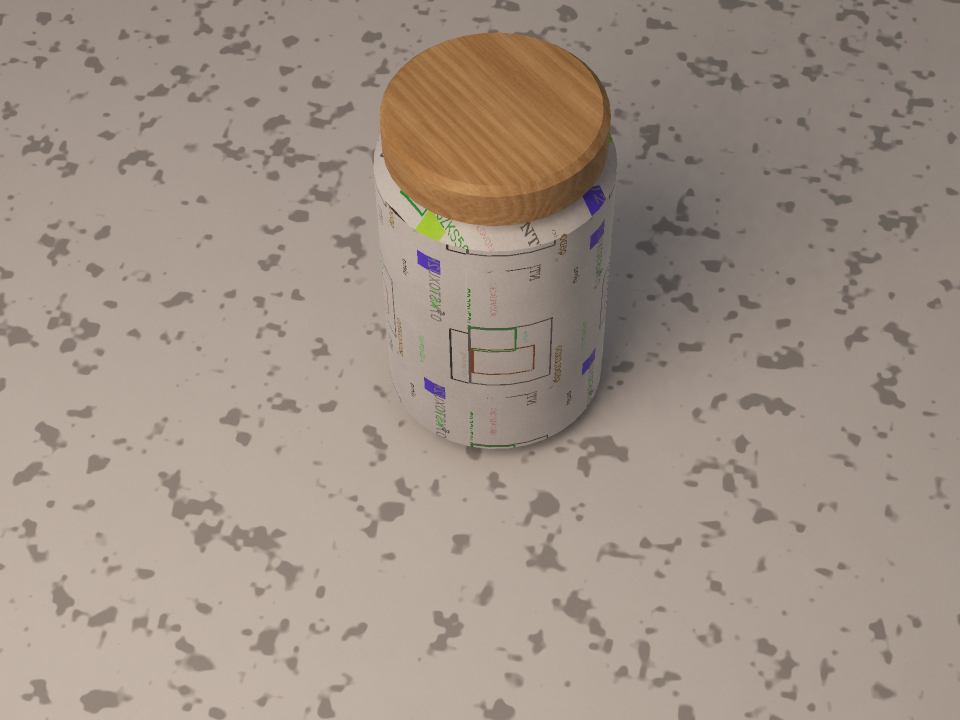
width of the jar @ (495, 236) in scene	64 mm.
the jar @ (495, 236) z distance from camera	457 mm.
